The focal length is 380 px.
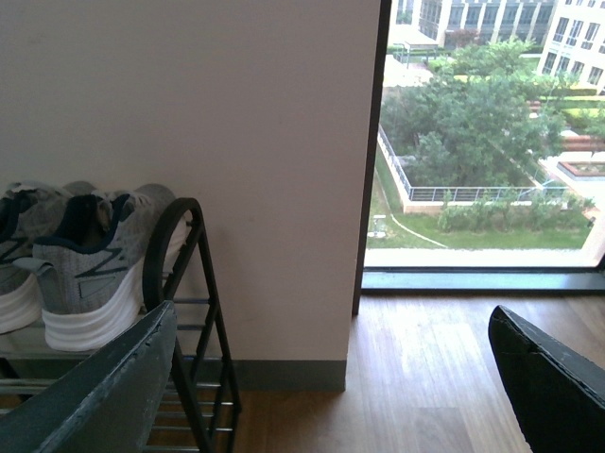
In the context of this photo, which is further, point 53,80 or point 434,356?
point 434,356

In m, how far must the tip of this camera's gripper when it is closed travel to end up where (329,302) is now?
0.594

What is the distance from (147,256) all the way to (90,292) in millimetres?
61

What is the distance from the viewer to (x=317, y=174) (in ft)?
1.774

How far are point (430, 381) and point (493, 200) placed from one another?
0.528 metres

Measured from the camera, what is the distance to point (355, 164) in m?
0.534

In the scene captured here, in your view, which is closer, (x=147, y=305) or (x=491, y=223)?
(x=147, y=305)

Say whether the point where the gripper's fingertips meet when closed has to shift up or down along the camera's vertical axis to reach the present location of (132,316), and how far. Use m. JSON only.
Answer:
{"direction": "down", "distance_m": 0.065}

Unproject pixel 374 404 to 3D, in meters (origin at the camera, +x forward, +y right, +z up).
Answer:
(0.845, 0.163, -0.392)

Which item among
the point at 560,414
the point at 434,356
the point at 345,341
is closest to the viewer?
the point at 560,414

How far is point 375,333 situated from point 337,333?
31.2cm

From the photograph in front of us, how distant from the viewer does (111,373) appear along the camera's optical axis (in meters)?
0.071

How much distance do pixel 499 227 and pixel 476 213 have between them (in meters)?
0.095

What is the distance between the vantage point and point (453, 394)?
860 millimetres

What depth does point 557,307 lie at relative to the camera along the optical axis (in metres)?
1.075

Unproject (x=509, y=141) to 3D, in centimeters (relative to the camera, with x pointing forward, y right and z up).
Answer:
(93.9, 51.9, 22.7)

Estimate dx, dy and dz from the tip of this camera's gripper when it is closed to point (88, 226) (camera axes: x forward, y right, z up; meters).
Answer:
(0.313, -0.245, 0.028)

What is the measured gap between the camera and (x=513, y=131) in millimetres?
923

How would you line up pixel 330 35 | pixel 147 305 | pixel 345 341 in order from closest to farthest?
1. pixel 147 305
2. pixel 330 35
3. pixel 345 341

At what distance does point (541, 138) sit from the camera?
3.076 feet

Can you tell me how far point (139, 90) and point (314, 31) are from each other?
0.759 feet

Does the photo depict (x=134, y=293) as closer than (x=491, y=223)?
Yes

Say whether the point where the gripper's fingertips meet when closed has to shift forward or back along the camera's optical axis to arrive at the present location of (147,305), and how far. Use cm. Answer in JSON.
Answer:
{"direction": "forward", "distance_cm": 23.5}

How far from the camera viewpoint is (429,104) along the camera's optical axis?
86.7 cm

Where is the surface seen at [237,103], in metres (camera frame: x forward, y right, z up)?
(0.485, -0.084, 0.165)

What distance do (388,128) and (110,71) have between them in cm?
62.5

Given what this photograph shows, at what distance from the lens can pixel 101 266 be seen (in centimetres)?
34.9
